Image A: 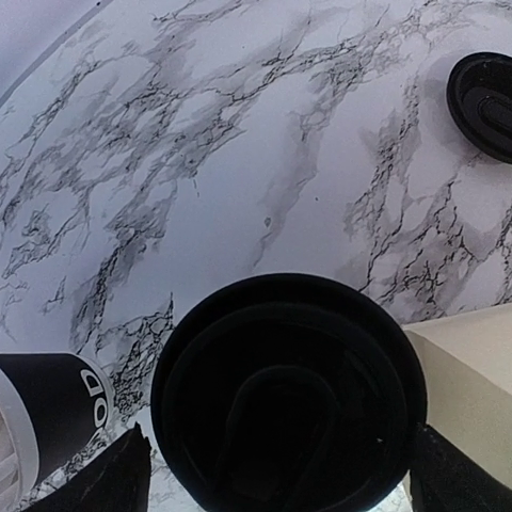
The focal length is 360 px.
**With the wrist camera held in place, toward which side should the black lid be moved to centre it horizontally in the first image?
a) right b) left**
b

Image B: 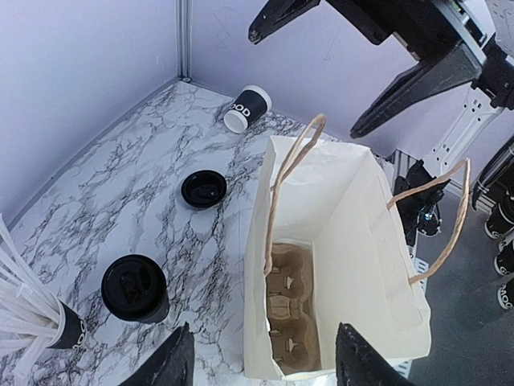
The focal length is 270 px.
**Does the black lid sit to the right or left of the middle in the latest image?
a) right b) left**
b

